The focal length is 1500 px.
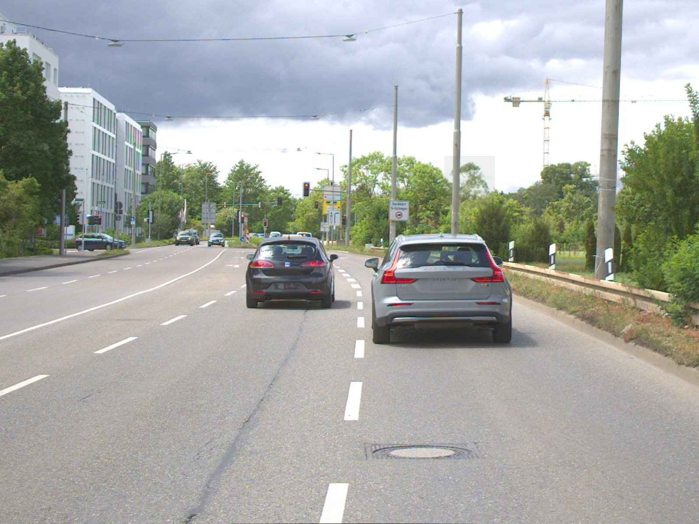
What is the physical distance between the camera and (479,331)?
19.1 metres

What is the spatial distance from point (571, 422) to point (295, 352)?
7.45 metres

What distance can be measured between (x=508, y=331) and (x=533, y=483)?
1044cm

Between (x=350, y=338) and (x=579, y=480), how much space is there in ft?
39.8

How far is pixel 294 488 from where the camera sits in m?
8.89

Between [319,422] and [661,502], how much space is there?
13.3 ft

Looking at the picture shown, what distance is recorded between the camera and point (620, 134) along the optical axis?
2575 cm

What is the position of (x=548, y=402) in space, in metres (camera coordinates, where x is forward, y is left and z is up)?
(13.35, -1.77, -1.24)

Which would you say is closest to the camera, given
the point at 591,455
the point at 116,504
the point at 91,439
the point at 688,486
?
the point at 116,504

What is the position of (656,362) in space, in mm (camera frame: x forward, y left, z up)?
(17185, -3519, -1142)

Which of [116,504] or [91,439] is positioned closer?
[116,504]

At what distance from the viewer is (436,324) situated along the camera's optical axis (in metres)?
18.7

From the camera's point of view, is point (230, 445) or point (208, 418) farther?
point (208, 418)

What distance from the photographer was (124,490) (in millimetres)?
8726

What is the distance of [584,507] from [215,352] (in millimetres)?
11088

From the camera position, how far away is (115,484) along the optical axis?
353 inches

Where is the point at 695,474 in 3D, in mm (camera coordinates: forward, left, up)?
(9330, -2155, -1316)

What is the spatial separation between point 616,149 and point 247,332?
7502 millimetres

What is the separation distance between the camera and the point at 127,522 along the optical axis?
788 cm

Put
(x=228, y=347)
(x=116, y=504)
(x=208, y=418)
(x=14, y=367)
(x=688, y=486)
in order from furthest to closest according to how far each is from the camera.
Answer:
(x=228, y=347) → (x=14, y=367) → (x=208, y=418) → (x=688, y=486) → (x=116, y=504)

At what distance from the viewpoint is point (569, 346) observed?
19.7 m

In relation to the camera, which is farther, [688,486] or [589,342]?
[589,342]

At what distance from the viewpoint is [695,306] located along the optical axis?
18.0m
